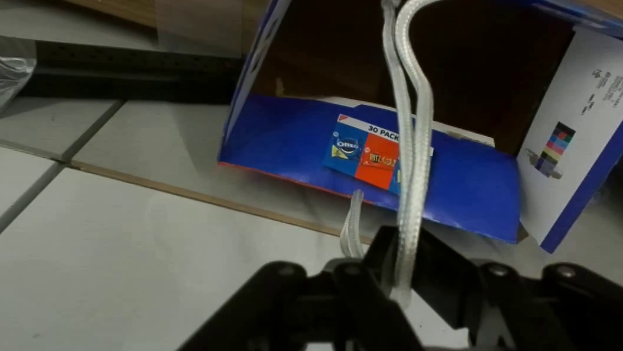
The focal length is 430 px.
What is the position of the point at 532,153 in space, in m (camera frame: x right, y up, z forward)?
(0.178, 0.018, 0.346)

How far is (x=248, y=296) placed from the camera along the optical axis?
0.354ft

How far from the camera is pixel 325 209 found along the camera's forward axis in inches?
14.04

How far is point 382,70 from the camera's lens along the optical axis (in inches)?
19.76

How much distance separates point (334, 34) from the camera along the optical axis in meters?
0.48

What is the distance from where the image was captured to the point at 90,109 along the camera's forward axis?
14.71 inches

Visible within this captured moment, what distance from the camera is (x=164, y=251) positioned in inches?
10.84

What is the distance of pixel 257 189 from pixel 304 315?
246mm

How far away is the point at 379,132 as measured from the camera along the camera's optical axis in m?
0.35

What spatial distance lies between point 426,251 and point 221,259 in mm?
170

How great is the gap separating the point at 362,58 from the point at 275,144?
217mm

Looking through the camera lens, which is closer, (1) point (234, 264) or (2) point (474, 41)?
(1) point (234, 264)

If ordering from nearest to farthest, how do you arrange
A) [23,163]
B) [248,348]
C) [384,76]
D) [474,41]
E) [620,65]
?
[248,348] < [620,65] < [23,163] < [474,41] < [384,76]

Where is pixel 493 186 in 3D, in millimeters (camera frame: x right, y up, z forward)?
(149, -9, 351)

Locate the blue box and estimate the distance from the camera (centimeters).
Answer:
[474, 184], 35.1 centimeters

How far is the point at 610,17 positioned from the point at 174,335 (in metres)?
0.31

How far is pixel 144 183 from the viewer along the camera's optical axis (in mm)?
323

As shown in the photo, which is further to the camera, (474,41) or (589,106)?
(474,41)
